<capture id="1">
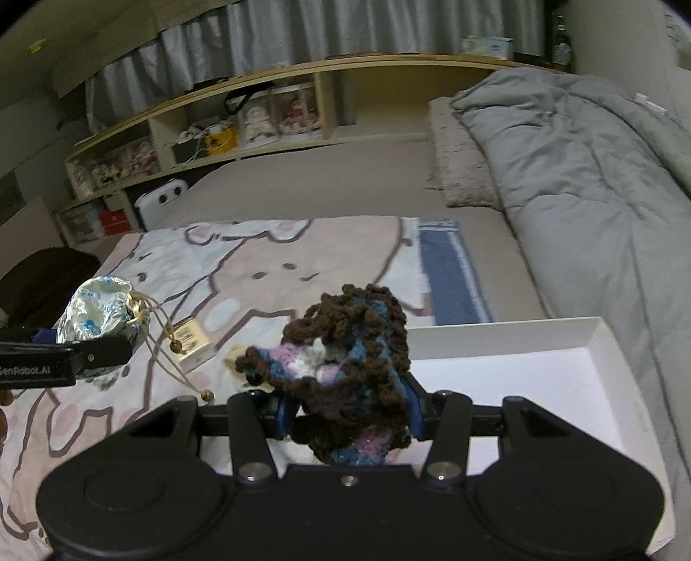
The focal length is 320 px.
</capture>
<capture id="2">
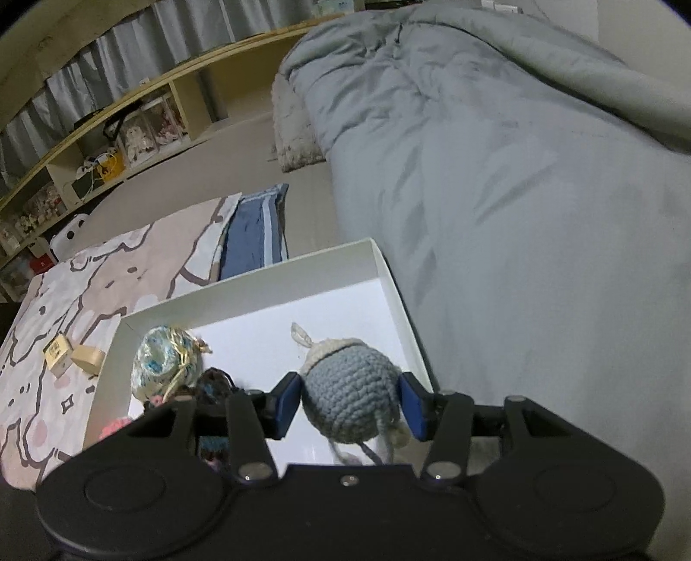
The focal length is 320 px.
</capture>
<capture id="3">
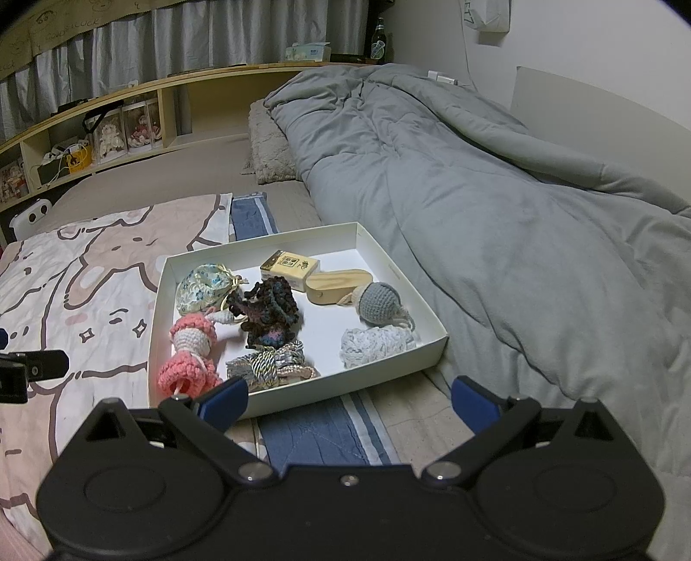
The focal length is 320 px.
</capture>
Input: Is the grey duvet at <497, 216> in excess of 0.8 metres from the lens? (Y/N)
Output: N.
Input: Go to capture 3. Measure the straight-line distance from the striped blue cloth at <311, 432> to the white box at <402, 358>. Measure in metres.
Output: 0.115 metres.
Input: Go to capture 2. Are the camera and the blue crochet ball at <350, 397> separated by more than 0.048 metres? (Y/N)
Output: Y.
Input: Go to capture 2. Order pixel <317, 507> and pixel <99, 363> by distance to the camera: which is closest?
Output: Pixel <317, 507>.
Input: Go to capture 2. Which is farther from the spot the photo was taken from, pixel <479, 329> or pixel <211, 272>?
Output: Pixel <211, 272>.
